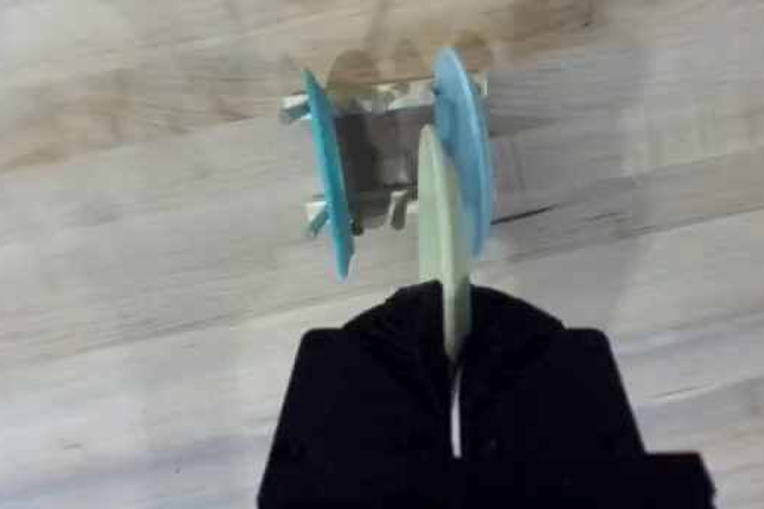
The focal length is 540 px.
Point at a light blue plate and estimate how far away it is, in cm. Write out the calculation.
Position in the image: (319, 104)
Opposite edges: (314, 77), (348, 270)
Span in pixels = sqrt((348 - 314)^2 + (270 - 77)^2) = 196 px
True span ≈ 9.8 cm
Depth = focal length * true span / span in pixels = 540 * 9.8 / 196 = 27.0 cm
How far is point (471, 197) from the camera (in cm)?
26.7
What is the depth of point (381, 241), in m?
0.383
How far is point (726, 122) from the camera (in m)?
0.365
